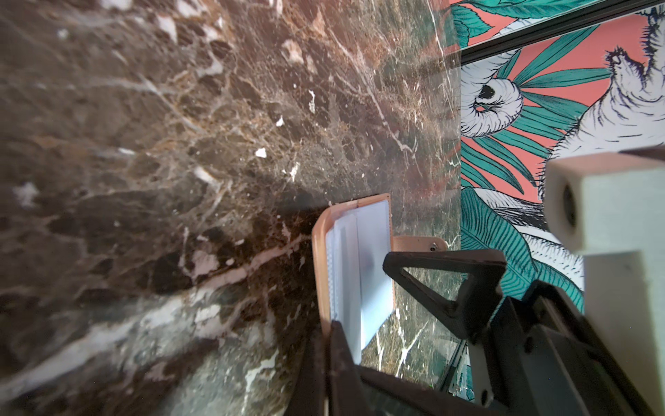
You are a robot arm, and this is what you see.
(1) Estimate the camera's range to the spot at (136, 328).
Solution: 73 mm
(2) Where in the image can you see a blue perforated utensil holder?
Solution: not in the image
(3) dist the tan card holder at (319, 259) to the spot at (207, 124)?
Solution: 68 mm
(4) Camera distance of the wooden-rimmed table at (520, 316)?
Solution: not in this picture
